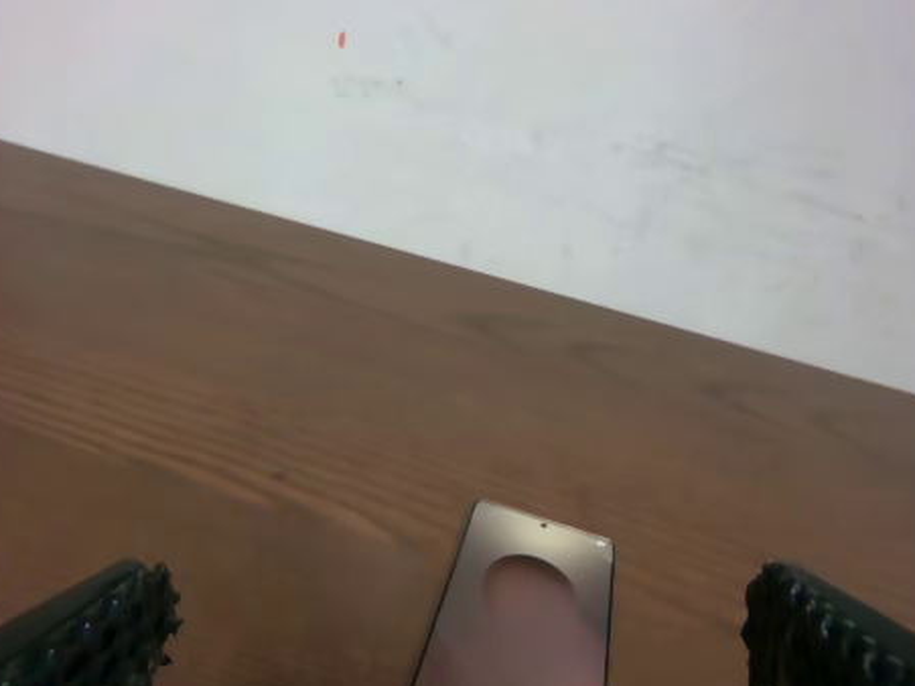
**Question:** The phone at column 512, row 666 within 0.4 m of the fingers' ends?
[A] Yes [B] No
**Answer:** A

